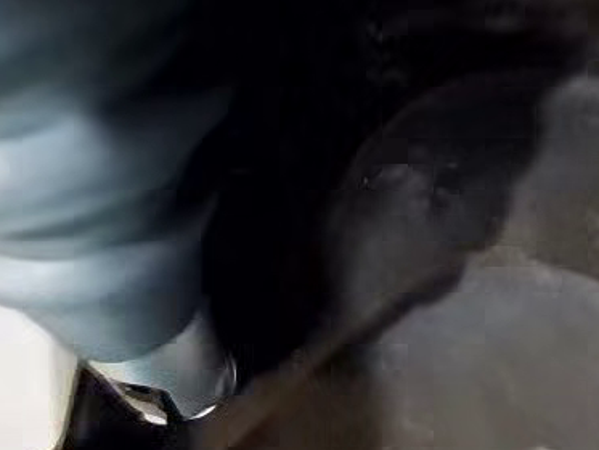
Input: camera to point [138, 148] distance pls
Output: I'd estimate 3.2 inches.
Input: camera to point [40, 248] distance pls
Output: I'd estimate 3.2 inches.
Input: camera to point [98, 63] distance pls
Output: I'd estimate 2.9 inches.
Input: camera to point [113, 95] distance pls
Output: I'd estimate 3.0 inches.
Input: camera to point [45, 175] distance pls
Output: I'd estimate 2.9 inches.
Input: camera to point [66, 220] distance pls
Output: I'd estimate 3.1 inches.
